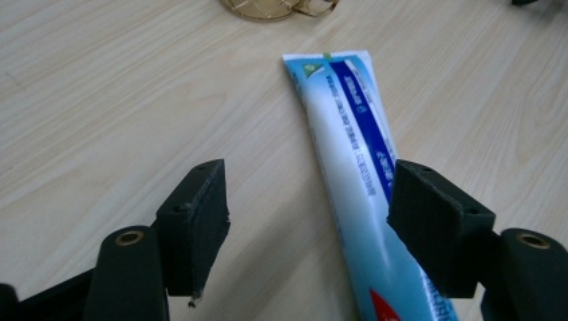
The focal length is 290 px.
Where along the depth axis is pixel (130, 294), counting from the camera?
(a) 5.1 cm
(b) 37.0 cm
(c) 9.9 cm
(d) 19.2 cm
a
How far is it from pixel (101, 207) over to pixel (276, 276)?
(a) 4.4 cm
(b) 9.4 cm
b
Looking at this photo, what's the depth of the toothpaste tube at (355, 166)?
(a) 14.4 cm
(b) 6.8 cm
a
Between pixel (130, 294) and the toothpaste tube at (355, 166), how far is it?
(a) 2.7 cm
(b) 11.4 cm
(c) 5.6 cm
b
Distance from pixel (215, 166) to pixel (153, 258)?
(a) 6.8 cm
(b) 3.8 cm
b
